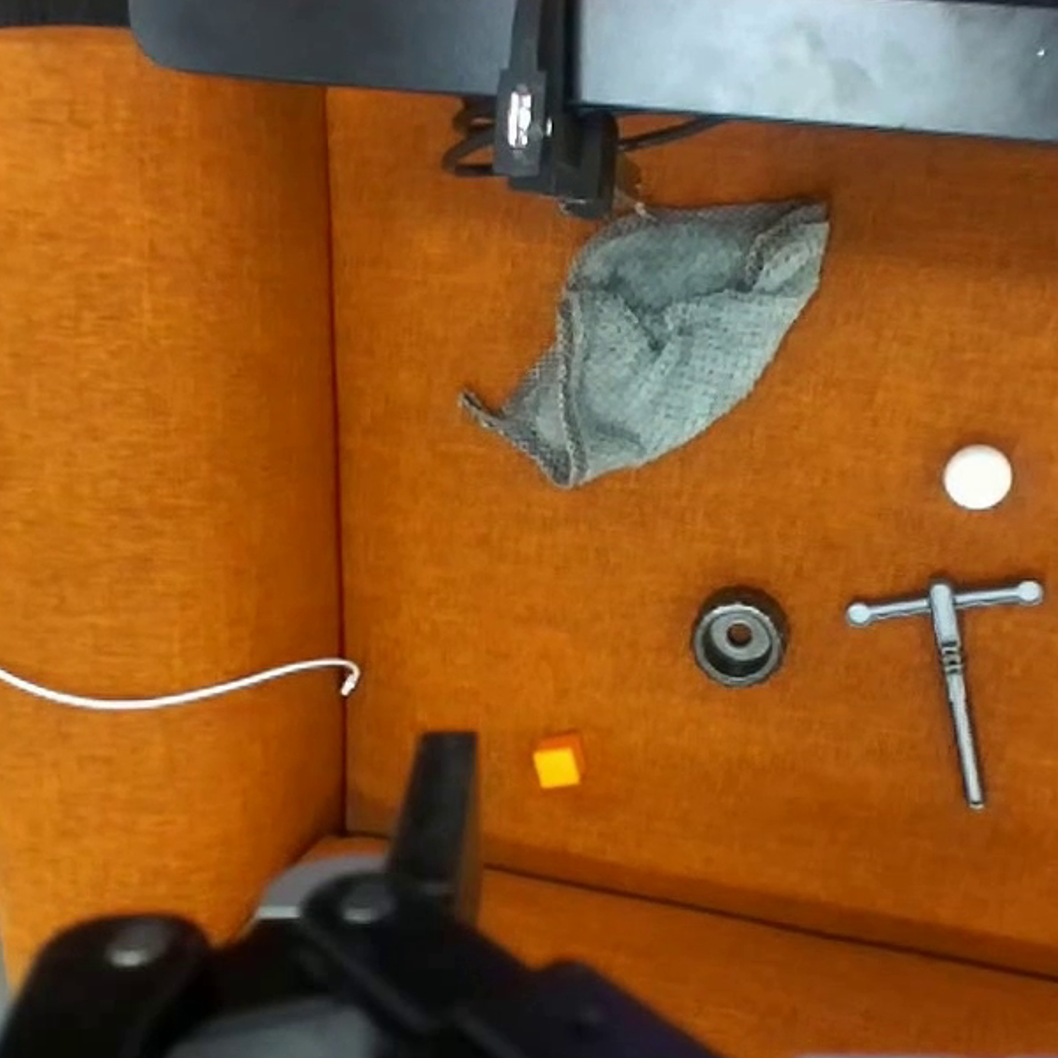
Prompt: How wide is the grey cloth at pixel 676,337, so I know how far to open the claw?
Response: ~130 mm

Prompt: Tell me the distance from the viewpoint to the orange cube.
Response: ~884 mm

